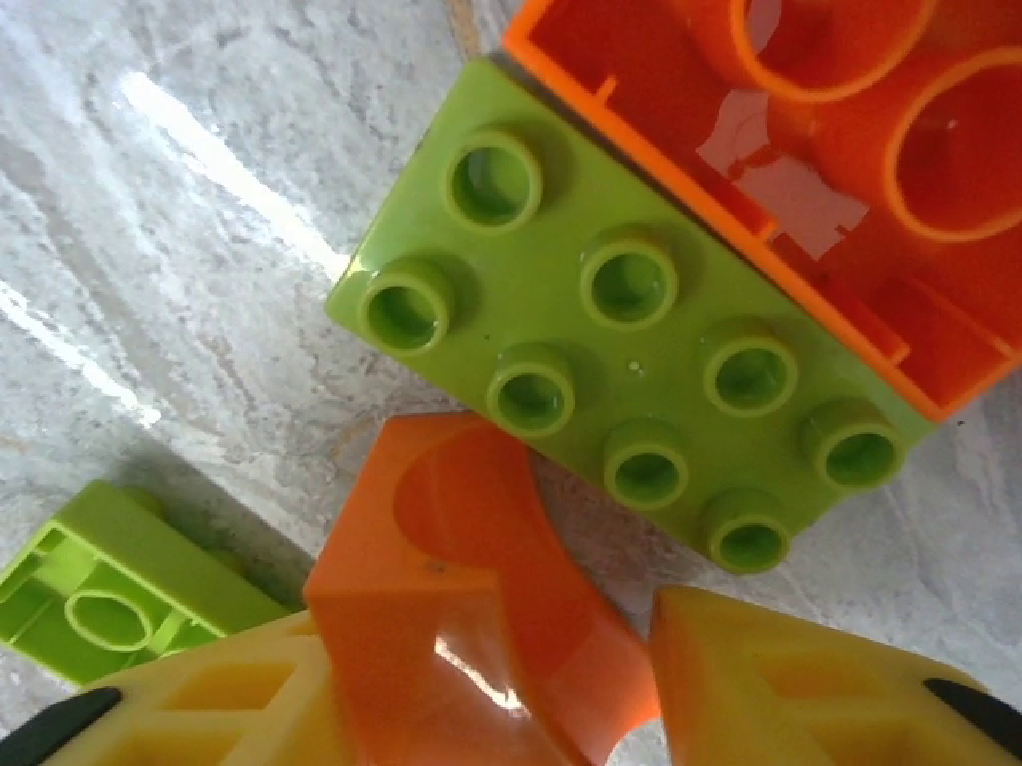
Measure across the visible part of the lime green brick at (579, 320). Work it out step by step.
Physical span ≈ 6.0 cm
Opposite edges: (399, 180), (825, 511)
Span in pixels = √((825 − 399)² + (511 − 180)²) = 539 px
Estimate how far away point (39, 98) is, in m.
0.069
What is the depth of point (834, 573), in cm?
9.2
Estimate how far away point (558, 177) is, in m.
0.057
